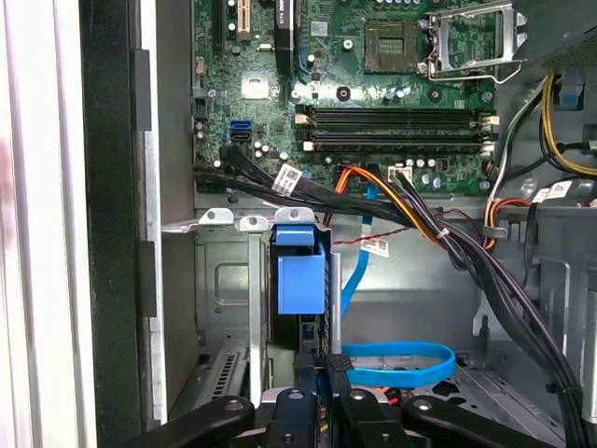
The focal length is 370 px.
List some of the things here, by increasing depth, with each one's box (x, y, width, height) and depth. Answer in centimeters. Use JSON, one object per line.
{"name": "blue plastic drive caddy", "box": [275, 225, 52, 90], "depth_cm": 16.5}
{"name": "black cable bundle", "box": [196, 146, 397, 302], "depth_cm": 21.4}
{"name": "yellow cable", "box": [542, 76, 55, 100], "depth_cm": 28.0}
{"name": "metal CPU socket bracket", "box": [418, 0, 109, 84], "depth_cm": 29.6}
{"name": "green motherboard", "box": [193, 0, 306, 196], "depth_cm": 29.9}

